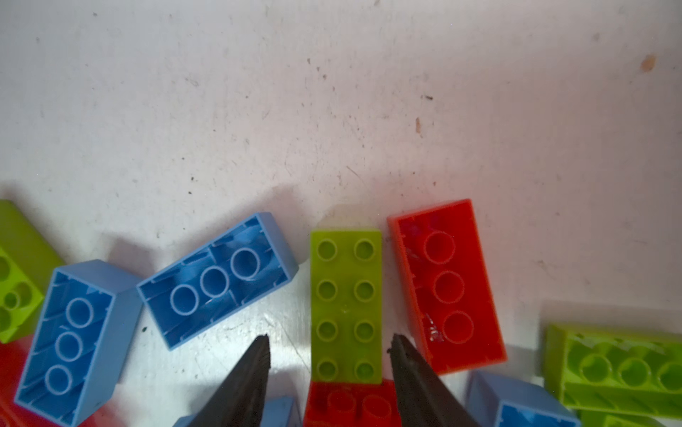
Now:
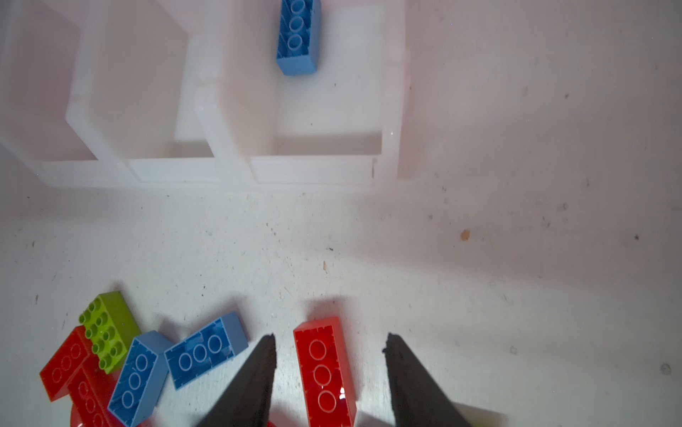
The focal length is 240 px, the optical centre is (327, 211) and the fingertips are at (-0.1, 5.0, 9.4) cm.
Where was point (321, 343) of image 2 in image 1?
[446, 236]
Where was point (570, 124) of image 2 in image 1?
out of view
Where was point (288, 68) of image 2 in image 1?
out of view
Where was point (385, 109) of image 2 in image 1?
out of view
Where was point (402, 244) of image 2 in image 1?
[553, 81]
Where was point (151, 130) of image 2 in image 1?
out of view
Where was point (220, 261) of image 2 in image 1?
[219, 131]
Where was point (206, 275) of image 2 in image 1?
[195, 157]
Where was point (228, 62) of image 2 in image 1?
out of view
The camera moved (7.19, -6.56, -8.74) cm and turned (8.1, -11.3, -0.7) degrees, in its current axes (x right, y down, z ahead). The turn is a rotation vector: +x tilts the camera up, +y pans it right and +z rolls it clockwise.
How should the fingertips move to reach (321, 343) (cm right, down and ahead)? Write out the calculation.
Same point in image 1: (446, 236)
Lens distortion: small
Corrected for the turn = (446, 236) rotated by (-8.1, 11.3, 0.7) degrees = (516, 279)
Parallax in x = 516 - 321 = 195 px
Pixels from centre = 516 - 327 = 189 px
Depth = (focal length × move right - pixels from centre × move ahead) / parallax = (240 × 7.19 - 189 × (-8.74)) / 195 = (1725.6 - (-1651.86)) / 195 = 3377.46 / 195 = 17.3 cm
Right of the camera ≈ -0.4 cm
Down from the camera ≈ 8.9 cm
Offset = (right, down, depth) - fingertips = (-0.4, 8.9, 17.3) - (-0.1, 5.0, 9.4) = (-0.3, 3.9, 7.9) cm
Between the fingers? no
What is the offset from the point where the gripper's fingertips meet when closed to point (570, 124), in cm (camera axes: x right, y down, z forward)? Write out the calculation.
Same point in image 1: out of view, so can't triangulate
Estimated depth ≈ 16.8 cm
Right of the camera ≈ 17.1 cm
Down from the camera ≈ -5.8 cm
Offset = (right, down, depth) - fingertips = (17.1, -5.8, 16.8) - (-0.1, 5.0, 9.4) = (17.2, -10.8, 7.4) cm
Between the fingers? no
